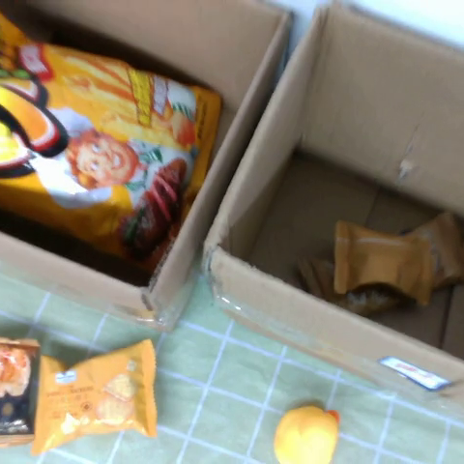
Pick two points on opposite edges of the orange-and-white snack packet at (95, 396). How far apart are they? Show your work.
Real span ≈ 8.2 cm
Opposite edges: (38, 405), (152, 388)
Span in the image = √((152 − 38)² + (405 − 388)²) = 115 px
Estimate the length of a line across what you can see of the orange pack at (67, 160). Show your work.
Real span ≈ 13.2 cm
Opposite edges: (43, 223), (109, 58)
Span in the image = √((109 − 43)² + (223 − 58)²) = 178 px
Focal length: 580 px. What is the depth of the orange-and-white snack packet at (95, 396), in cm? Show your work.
Distance from the camera = focal length × real span ÷ span in the image = 580 × 8.2 ÷ 115 = 41.4 cm
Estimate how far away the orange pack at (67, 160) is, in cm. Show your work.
Distance from the camera = focal length × real span ÷ span in the image = 580 × 13.2 ÷ 178 = 43.0 cm
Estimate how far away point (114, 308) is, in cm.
42.1
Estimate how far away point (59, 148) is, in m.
0.404
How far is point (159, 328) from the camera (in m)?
0.452
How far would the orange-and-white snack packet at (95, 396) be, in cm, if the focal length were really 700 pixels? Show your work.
Distance from the camera = focal length × real span ÷ span in the image = 700 × 8.2 ÷ 115 = 49.9 cm
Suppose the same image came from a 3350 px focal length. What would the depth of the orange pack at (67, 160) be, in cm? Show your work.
Distance from the camera = focal length × real span ÷ span in the image = 3350 × 13.2 ÷ 178 = 248.4 cm
